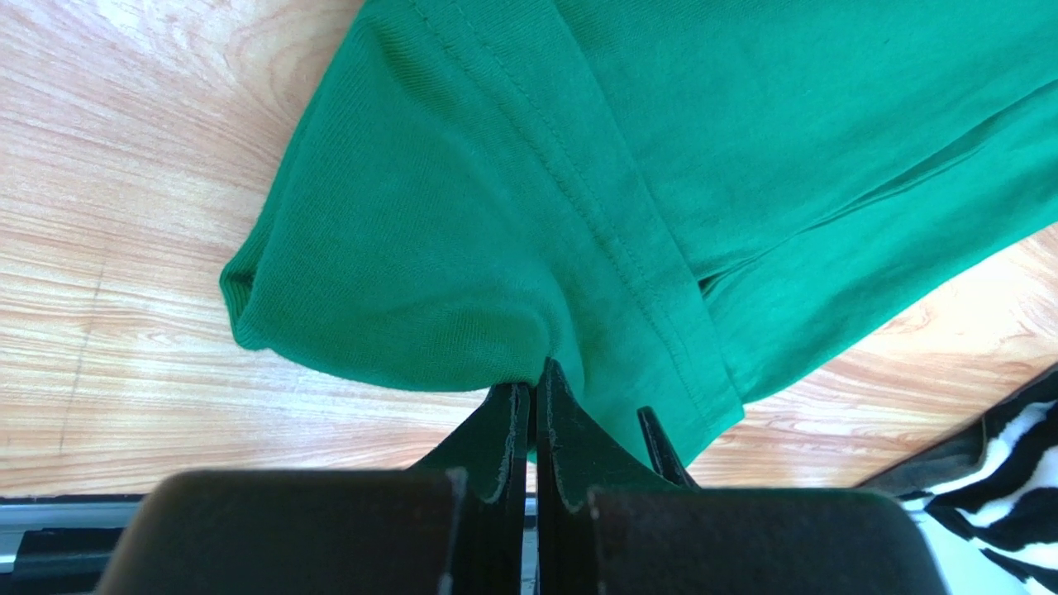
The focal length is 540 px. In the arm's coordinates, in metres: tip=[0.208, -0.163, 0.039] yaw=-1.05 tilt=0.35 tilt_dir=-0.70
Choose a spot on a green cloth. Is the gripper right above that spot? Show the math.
Green cloth: pixel (645, 188)
Where the gripper would land: (518, 334)
Offset right in the image ≈ 0.044 m
Offset up in the image ≈ 0.032 m
Image right, in the arm's axes = (cos(yaw), sin(yaw)) = (cos(-1.05), sin(-1.05)) = (0.498, -0.867)
Image up, in the arm's axes = (-sin(yaw), cos(yaw)) = (0.867, 0.498)
Move = offset right · image right + offset up · image up = 0.044 · (0.498, -0.867) + 0.032 · (0.867, 0.498) = (0.050, -0.022) m
Goal = tip + move = (0.208, -0.163) + (0.050, -0.022) = (0.258, -0.185) m
Length of the move = √(0.050² + (-0.022)²) = 0.055 m
Lined up (within 0.02 m)? 0.055 ≥ 0.02, so no
